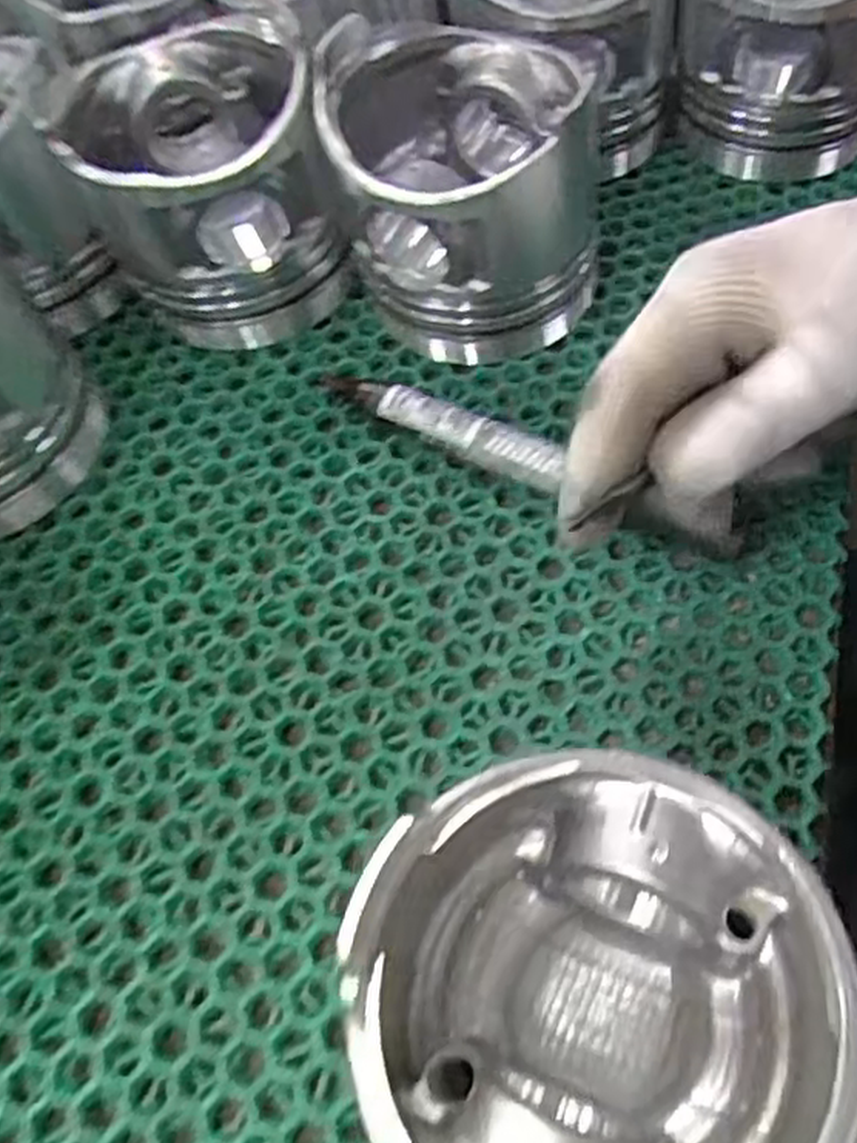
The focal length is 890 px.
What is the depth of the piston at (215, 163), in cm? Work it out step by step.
Opposite edges: (157, 37), (252, 351)
Physical span ≈ 12.1 cm
Apparent span = √((252 − 157)² + (351 − 37)²) = 328 px
Depth = focal length × physical span / apparent span = 890 × 12.1 / 328 = 32.8 cm
